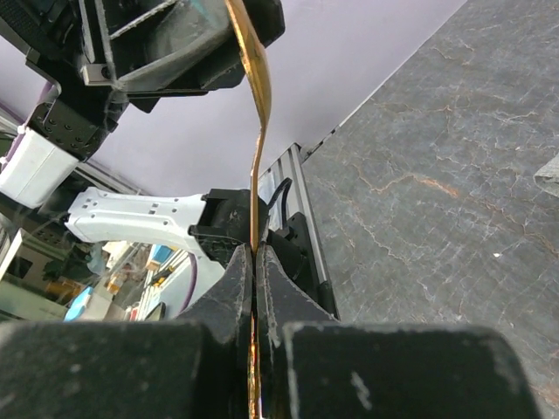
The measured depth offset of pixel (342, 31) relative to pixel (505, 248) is 32.1 cm.
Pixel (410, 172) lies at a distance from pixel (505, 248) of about 15.4 cm.
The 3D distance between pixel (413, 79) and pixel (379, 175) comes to 16.2 cm.
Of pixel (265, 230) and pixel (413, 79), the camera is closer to pixel (265, 230).
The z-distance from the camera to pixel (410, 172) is 43.9 cm.
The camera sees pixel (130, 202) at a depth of 46.8 cm.
